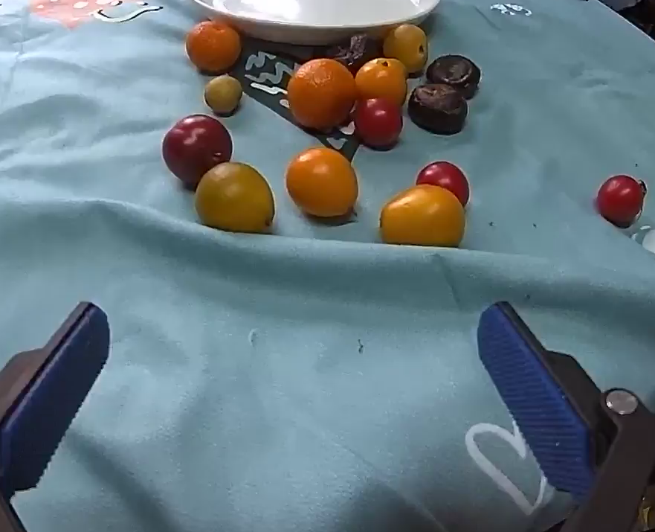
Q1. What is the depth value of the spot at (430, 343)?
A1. 19.5 centimetres

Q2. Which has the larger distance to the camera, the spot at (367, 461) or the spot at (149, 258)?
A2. The spot at (149, 258)

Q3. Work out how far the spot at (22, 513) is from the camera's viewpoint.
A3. 12.8 centimetres

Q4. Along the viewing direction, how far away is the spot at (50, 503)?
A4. 13.2 centimetres

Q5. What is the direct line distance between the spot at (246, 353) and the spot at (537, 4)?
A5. 51.4 centimetres

